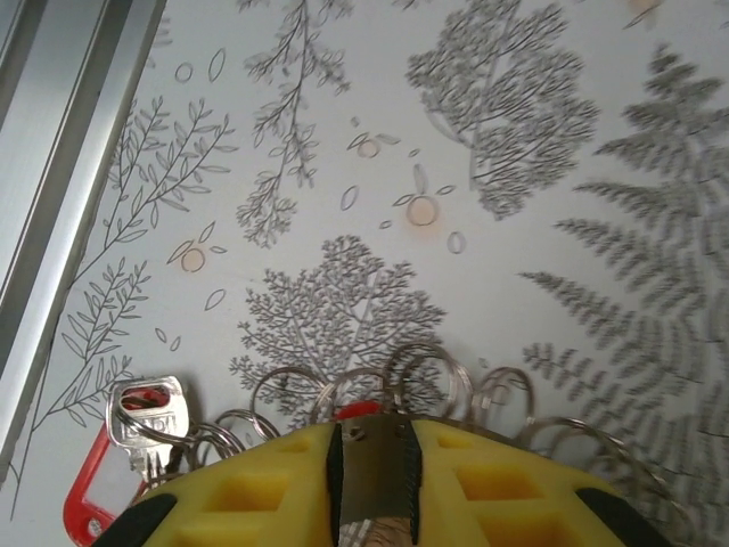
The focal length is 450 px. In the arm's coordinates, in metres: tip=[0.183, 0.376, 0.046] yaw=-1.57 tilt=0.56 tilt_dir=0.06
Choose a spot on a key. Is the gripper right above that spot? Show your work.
Key: pixel (168, 416)
Going straight down, the gripper lands at: (375, 421)
Offset right in the picture ~ -0.061 m
Offset up in the picture ~ -0.001 m
Picture right, in the arm's axes = (cos(yaw), sin(yaw)) = (cos(-1.57), sin(-1.57)) = (0.001, -1.000)
Picture up, in the arm's axes = (-sin(yaw), cos(yaw)) = (1.000, 0.001)
Move = offset right * picture right + offset up * picture up = -0.061 * (0.001, -1.000) + (-0.001) * (1.000, 0.001) = (-0.001, 0.061) m
Target = tip + move = (0.183, 0.376) + (-0.001, 0.061) = (0.182, 0.437) m
Length of the move = sqrt((-0.001)**2 + 0.061**2) = 0.061 m
Lined up (within 0.02 m)? 0.061 >= 0.02, so no
